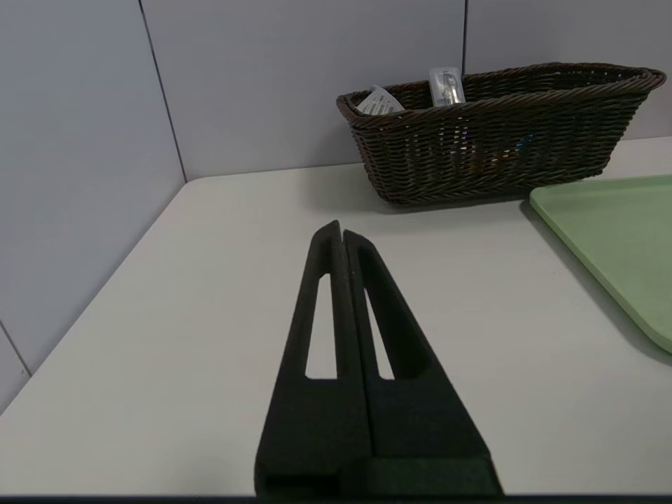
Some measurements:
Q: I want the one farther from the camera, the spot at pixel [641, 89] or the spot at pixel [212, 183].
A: spot at pixel [212, 183]
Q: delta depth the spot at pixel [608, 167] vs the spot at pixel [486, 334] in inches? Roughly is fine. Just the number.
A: 10
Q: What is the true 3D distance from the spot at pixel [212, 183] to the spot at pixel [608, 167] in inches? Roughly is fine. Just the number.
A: 20
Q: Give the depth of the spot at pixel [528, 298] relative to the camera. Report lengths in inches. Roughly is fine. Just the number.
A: 14
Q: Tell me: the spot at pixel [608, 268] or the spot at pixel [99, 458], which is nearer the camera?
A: spot at pixel [99, 458]
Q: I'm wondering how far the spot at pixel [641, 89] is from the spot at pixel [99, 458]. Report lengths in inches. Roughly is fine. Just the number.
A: 20
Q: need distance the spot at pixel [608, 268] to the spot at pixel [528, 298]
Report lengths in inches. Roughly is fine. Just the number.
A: 3
